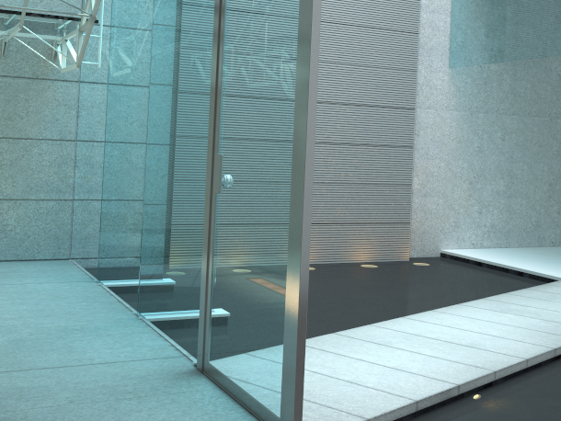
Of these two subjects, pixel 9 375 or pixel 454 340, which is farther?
pixel 454 340

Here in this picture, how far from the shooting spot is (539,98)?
287 inches

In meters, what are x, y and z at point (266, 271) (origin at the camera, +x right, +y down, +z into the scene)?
(-0.04, 0.19, 2.58)

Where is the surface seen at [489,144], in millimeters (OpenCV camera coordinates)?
(1860, -578, 7113)

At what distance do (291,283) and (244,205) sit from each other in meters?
0.45

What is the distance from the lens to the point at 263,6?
2628 millimetres

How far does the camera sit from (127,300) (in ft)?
13.9

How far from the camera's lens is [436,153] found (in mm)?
6895

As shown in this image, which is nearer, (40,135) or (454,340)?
(454,340)

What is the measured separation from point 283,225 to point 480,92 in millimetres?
5005

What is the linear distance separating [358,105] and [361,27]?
62 centimetres

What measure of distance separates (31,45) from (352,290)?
267 cm

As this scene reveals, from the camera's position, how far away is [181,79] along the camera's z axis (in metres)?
3.46

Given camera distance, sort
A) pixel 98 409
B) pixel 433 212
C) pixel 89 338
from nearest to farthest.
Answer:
pixel 98 409
pixel 89 338
pixel 433 212

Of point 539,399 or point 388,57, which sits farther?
point 388,57

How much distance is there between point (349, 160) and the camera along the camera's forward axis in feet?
20.8

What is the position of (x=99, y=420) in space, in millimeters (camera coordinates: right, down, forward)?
(-536, 624, 2581)

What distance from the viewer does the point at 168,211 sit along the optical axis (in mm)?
3589

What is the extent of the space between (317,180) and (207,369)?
3333 millimetres

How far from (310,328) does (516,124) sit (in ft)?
12.8

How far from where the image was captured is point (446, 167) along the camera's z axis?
22.8 ft

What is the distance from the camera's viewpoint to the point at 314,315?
4.44 meters

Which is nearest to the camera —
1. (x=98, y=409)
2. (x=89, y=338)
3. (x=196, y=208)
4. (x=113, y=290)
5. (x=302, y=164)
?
(x=302, y=164)
